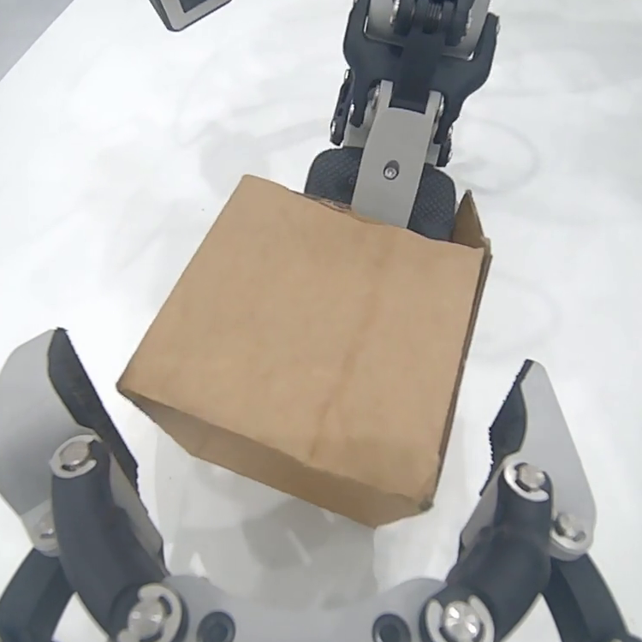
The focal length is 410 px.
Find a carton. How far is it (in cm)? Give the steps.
Pixel: (331, 314)
Endpoints: (162, 306), (457, 395)
Span in the image = √((457 − 162)² + (395 − 306)²) = 308 px
Physical span ≈ 7.6 cm
Depth = focal length × physical span / span in the image = 410 × 7.6 / 308 = 10.1 cm
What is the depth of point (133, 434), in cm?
17.2
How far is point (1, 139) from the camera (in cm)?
25.5
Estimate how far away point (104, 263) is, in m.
0.213
